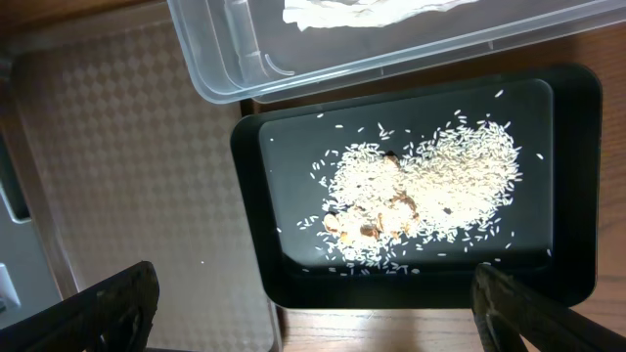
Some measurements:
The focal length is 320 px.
the black tray physical width ... 195 mm.
the black tray depth from viewpoint ... 246 mm.
the black tray real-world length ... 280 mm.
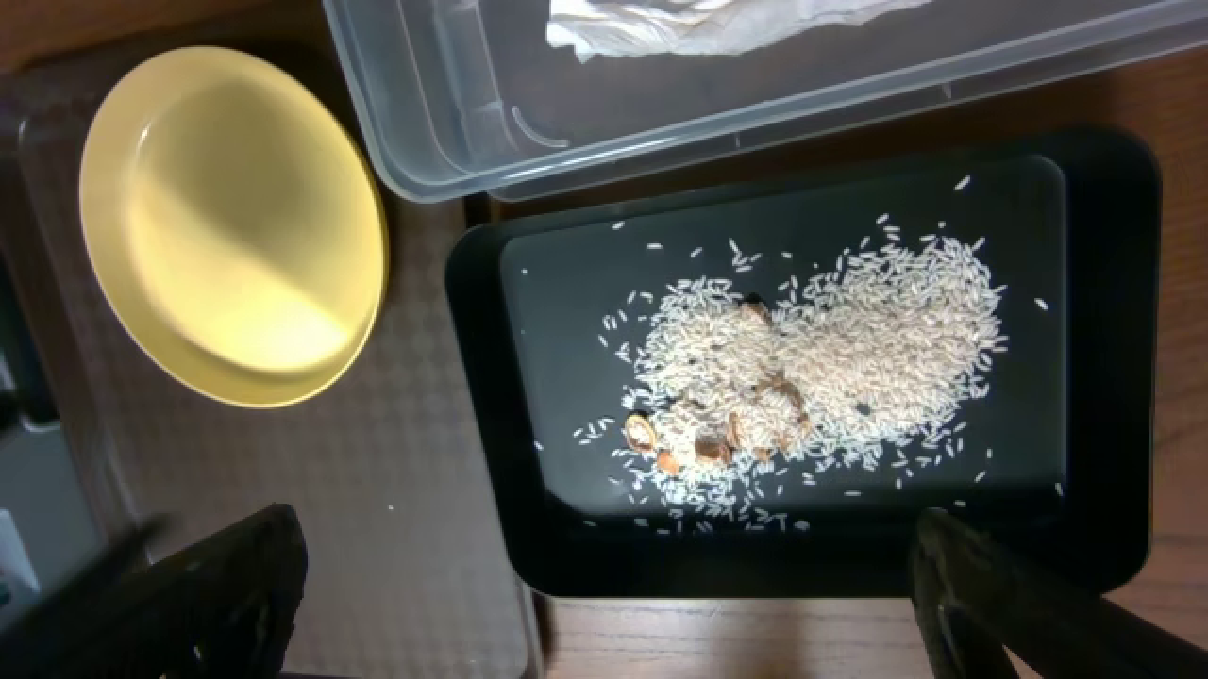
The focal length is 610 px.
the black tray at 1059,200 depth from viewpoint ... 247 mm.
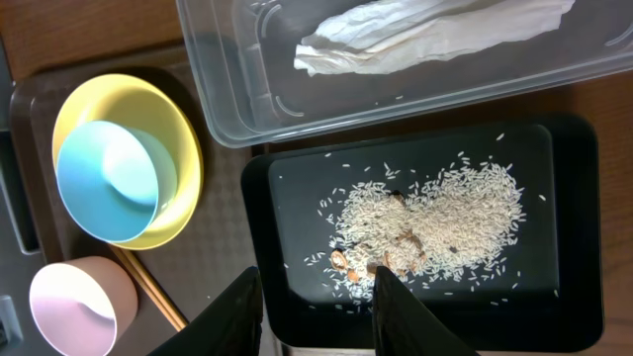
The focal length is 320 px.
the yellow plate depth from viewpoint ... 341 mm.
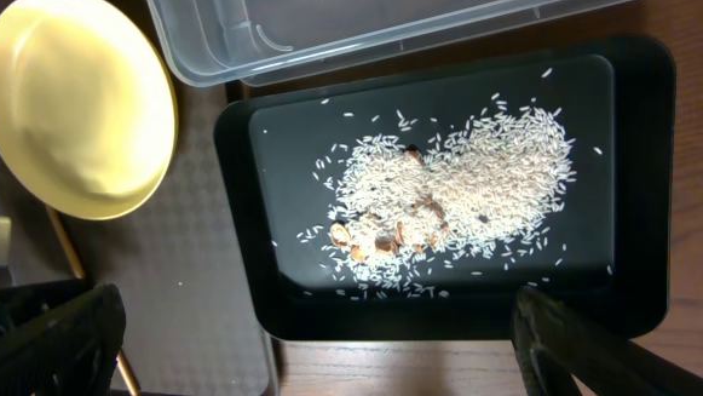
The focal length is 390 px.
the black tray at 610,82 depth from viewpoint ... 245 mm.
